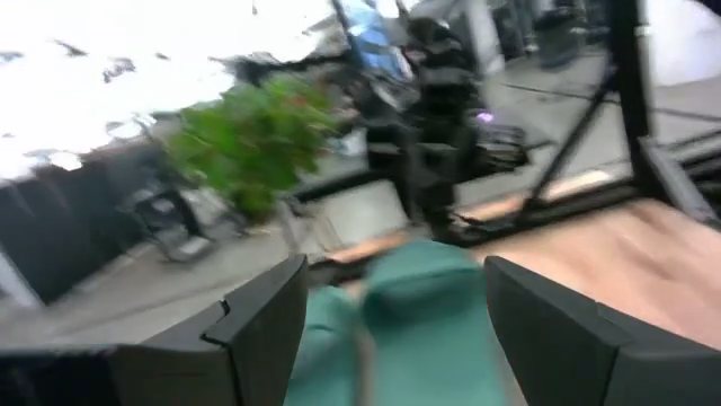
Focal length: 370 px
The remaining forward travel before the fingers are even with the teal slides near (417, 321) is 15cm.
The gripper, to aim squarely at the teal slides near (417, 321), must move in the image down.
With the gripper as reference, the teal slides near (417, 321) sits to the right.
